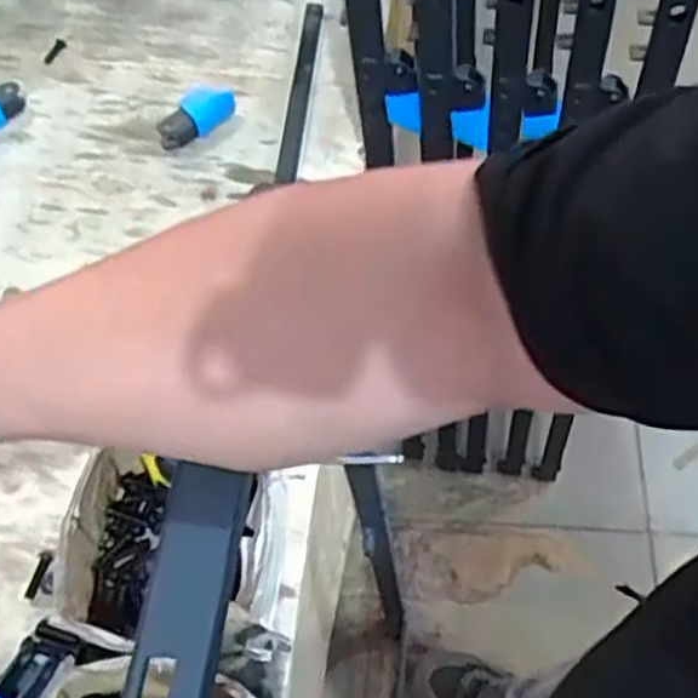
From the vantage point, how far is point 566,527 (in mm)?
1470

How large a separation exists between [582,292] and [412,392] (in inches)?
3.09

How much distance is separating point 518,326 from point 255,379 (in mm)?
98

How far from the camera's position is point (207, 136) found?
966 mm

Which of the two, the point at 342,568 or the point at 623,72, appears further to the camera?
the point at 342,568

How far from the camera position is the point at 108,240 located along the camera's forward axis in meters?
0.871

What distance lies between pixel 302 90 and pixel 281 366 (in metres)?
0.793

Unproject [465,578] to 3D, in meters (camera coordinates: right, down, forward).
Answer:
(0.197, 0.383, 1.430)

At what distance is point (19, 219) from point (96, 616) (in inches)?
17.33

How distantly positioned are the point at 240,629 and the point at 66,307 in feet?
0.918

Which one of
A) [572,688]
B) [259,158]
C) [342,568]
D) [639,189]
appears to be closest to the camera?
[639,189]

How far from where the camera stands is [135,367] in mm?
322

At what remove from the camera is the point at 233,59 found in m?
1.064

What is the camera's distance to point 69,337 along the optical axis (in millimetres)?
330

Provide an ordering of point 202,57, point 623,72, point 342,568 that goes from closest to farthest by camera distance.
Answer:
point 623,72 → point 202,57 → point 342,568

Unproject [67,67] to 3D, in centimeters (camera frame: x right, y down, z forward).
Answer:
(-35.0, -35.1, 106.5)

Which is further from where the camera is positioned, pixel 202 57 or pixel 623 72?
pixel 202 57

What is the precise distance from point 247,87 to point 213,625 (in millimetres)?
820

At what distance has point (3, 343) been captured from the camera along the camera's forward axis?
1.100 ft

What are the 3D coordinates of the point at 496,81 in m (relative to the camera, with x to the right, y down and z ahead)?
(0.141, -0.256, 0.793)

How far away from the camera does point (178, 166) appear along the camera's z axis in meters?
0.943

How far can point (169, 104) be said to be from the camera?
1013mm

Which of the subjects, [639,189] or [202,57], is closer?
[639,189]
